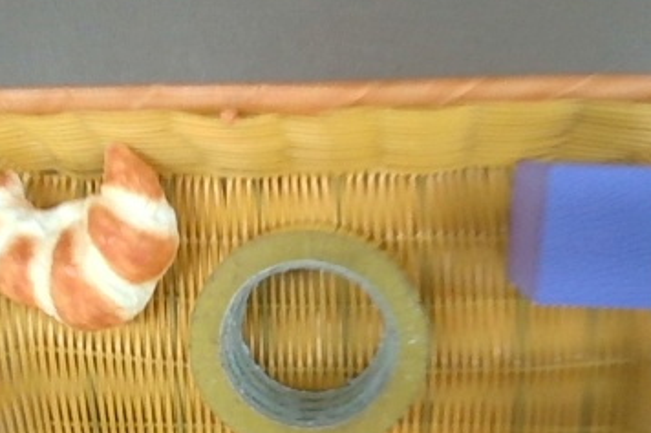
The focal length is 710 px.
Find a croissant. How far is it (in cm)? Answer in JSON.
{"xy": [86, 258], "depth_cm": 33.0}
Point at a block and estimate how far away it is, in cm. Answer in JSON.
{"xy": [598, 229], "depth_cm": 30.0}
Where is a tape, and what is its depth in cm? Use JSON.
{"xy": [289, 421], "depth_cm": 34.6}
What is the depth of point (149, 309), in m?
0.381
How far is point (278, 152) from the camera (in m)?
0.344
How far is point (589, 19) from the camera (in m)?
0.349
